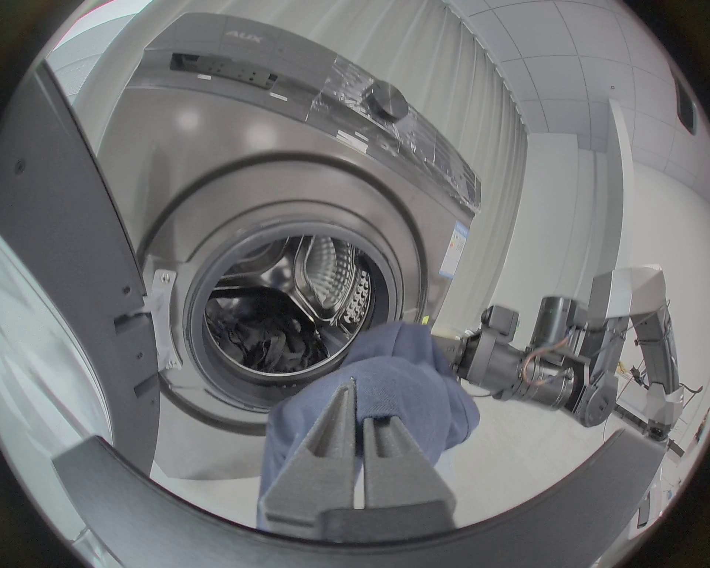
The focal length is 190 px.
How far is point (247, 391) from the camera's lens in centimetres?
25.4

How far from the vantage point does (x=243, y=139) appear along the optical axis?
5.51 inches

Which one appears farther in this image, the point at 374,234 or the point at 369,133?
the point at 374,234

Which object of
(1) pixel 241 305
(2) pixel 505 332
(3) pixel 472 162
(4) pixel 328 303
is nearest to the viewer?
(2) pixel 505 332

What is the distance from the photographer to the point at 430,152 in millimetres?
241

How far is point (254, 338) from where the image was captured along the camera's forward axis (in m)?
0.402

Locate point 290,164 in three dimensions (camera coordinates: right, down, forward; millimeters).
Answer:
(-66, -124, 175)

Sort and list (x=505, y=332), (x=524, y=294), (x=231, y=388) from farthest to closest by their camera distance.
(x=524, y=294) → (x=231, y=388) → (x=505, y=332)

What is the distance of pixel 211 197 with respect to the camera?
0.150 metres

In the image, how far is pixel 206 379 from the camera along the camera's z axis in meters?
0.199

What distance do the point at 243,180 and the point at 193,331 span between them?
0.175 meters

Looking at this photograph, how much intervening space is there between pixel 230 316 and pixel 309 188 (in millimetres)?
441

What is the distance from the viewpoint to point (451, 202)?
30.4 cm

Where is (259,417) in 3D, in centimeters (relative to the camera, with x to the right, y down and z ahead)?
(-16.1, 22.8, 26.3)

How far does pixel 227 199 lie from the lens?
159 mm

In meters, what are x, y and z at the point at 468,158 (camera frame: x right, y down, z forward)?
(0.793, -0.866, 1.054)

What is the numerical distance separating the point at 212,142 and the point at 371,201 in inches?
7.49

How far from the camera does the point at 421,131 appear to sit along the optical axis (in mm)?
225

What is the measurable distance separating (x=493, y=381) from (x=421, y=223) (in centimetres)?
24.5

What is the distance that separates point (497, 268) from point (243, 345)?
8.125ft

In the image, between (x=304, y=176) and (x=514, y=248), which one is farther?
(x=514, y=248)

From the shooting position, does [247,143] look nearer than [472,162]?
Yes

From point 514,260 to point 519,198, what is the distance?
0.782 meters
